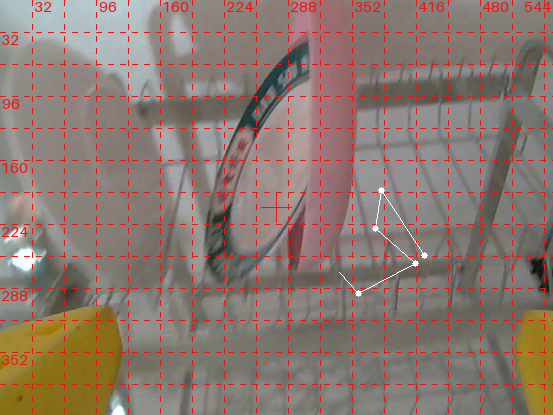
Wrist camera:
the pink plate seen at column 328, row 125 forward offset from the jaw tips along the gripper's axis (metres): 0.132
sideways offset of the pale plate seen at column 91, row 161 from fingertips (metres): 0.136 to the left
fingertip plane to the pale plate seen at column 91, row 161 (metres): 0.178
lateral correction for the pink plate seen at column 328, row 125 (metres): 0.004 to the right
